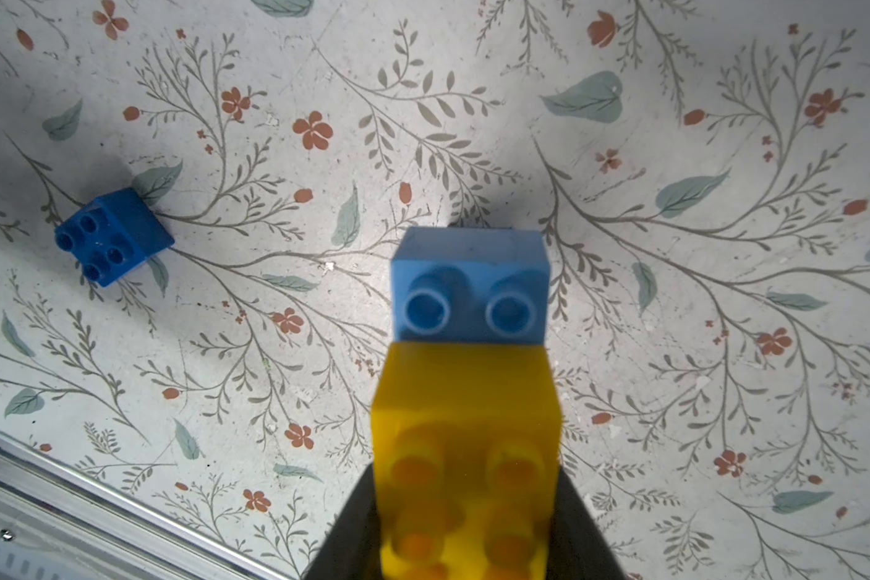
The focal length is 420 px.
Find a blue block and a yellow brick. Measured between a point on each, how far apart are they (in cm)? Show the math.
Blue block: pixel (468, 276), depth ~ 8.4 cm
Yellow brick: pixel (464, 407), depth ~ 7.0 cm
Difference in the image plane ~ 2.0 cm
Depth difference = 8.4 - 7.0 = 1.4 cm
Total distance = sqrt(difference in the image plane**2 + depth difference**2) = sqrt(2.0**2 + 1.4**2) = 2.4 cm
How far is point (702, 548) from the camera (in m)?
0.262
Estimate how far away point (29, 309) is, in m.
0.227
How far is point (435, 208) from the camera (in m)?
0.194
